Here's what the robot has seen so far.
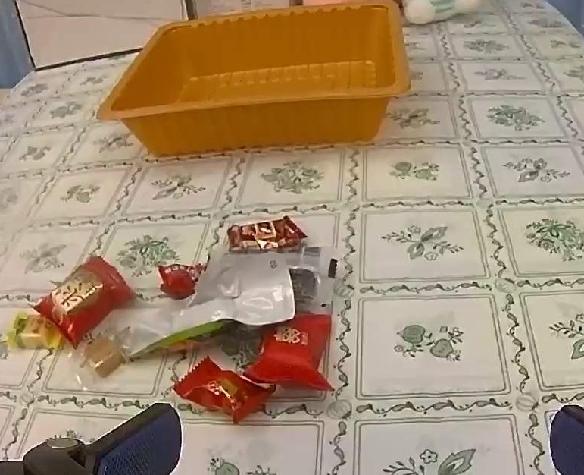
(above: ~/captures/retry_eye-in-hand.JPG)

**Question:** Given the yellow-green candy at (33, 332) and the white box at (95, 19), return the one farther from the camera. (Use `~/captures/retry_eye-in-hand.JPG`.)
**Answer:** The white box.

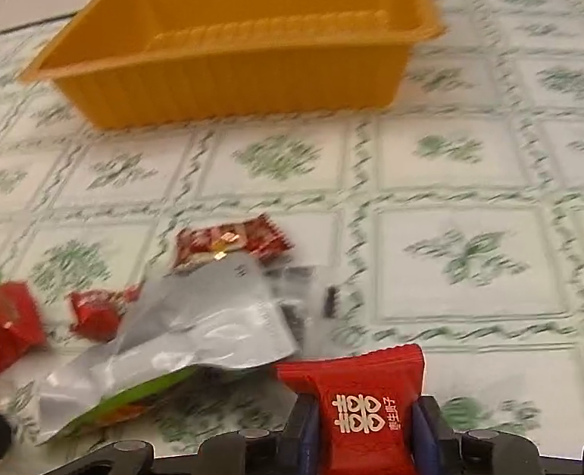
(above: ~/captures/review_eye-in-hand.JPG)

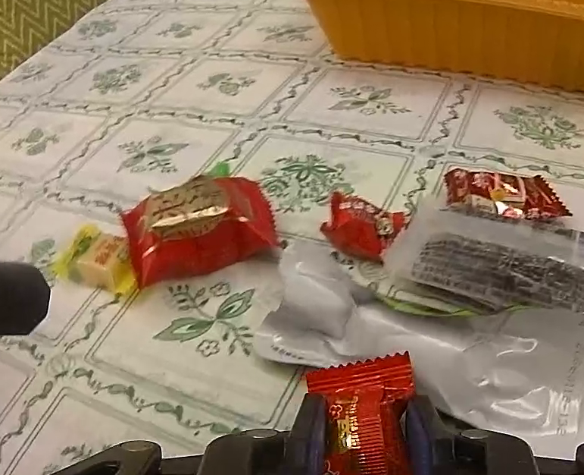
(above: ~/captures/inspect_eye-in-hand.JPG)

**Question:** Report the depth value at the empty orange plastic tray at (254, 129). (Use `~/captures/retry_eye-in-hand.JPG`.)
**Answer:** 48.5 cm.

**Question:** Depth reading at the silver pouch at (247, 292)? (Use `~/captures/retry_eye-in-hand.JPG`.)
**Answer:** 32.2 cm.

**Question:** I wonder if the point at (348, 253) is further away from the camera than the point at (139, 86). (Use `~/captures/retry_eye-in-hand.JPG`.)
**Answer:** No.

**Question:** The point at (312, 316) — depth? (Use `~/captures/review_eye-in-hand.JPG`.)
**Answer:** 21.7 cm.

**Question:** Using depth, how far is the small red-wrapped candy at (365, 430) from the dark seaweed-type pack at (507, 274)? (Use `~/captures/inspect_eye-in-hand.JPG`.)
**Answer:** 8.8 cm.

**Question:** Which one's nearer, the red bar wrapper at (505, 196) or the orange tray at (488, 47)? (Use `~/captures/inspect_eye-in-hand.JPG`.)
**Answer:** The red bar wrapper.

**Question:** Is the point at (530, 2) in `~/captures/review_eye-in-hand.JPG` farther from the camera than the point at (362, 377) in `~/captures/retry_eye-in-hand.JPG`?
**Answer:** Yes.

